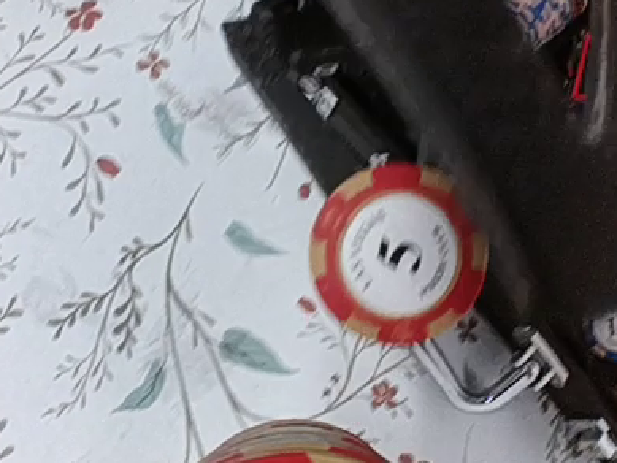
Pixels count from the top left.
camera range to the point at [264, 11]: 126 millimetres
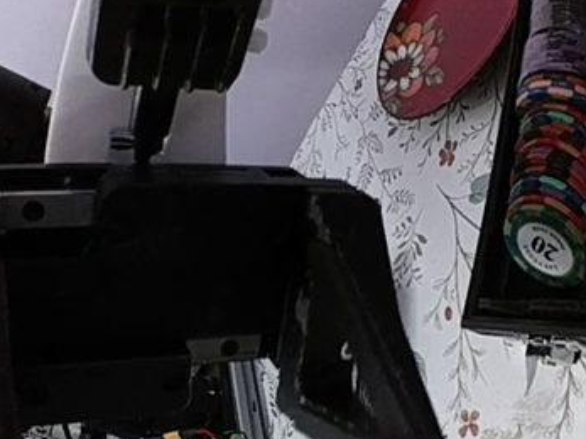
camera range to the point at [304, 397]: 144 millimetres
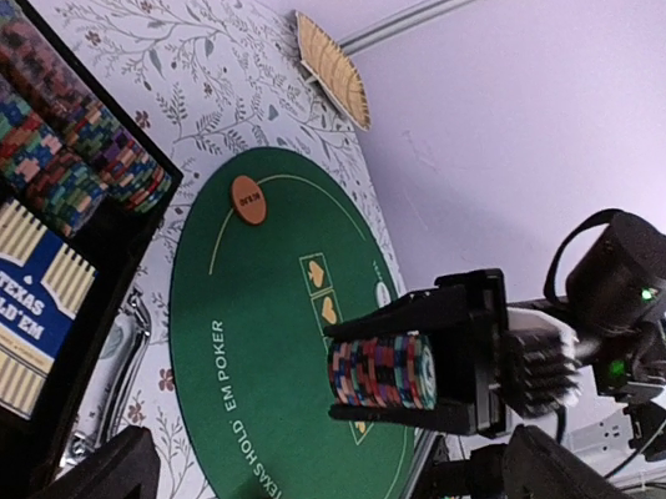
camera range to the point at [0, 416]: 143 millimetres
